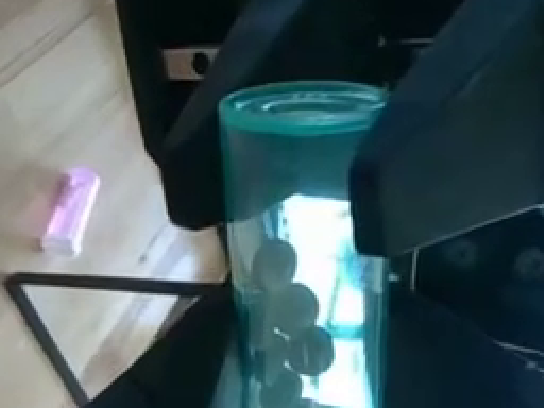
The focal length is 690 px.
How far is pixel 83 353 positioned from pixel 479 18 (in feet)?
1.55

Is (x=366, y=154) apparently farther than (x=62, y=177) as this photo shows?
No

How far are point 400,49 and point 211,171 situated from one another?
7.5cm

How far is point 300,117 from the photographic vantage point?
0.09 m

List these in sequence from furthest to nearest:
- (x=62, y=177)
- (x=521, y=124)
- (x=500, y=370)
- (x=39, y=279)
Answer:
(x=62, y=177) > (x=39, y=279) > (x=521, y=124) > (x=500, y=370)

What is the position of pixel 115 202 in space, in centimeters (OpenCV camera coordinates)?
(-12.7, -0.1, 55.8)

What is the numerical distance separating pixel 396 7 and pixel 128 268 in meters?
0.45

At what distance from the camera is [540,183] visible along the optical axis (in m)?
0.11

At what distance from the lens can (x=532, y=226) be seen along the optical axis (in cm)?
16.9

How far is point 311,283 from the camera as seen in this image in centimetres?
9.1

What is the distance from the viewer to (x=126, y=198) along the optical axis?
57.0 cm

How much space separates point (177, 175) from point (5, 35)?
0.39 metres

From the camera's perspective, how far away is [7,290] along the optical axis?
44.7cm

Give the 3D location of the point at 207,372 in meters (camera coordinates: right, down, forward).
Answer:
(-0.007, 0.018, 0.074)

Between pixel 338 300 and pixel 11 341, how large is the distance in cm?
40.9

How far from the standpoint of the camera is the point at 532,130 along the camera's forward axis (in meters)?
0.10

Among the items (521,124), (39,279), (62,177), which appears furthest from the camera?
(62,177)

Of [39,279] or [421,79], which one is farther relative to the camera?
[39,279]

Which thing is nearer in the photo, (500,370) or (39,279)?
(500,370)

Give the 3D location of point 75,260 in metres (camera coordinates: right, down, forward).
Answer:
(-0.147, 0.042, 0.511)

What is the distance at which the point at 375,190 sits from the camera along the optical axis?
0.286 ft

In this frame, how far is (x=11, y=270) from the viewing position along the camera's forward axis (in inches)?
17.79
